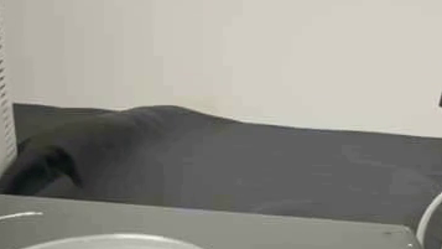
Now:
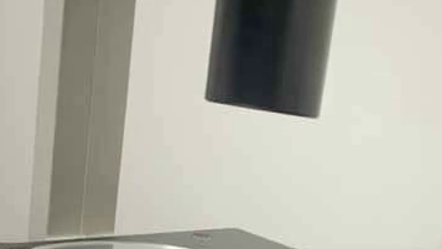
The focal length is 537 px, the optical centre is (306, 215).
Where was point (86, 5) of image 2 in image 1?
out of view
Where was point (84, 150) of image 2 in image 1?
out of view
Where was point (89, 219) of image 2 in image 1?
out of view
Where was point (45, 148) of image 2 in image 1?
out of view
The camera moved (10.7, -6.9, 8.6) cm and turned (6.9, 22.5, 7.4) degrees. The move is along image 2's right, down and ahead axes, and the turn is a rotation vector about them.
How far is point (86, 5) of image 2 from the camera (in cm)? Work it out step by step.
Same point in image 1: out of view, so can't triangulate
Depth by eye ≈ 28.3 cm
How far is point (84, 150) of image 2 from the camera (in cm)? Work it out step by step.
Same point in image 1: out of view, so can't triangulate
Depth by eye ≈ 30.3 cm
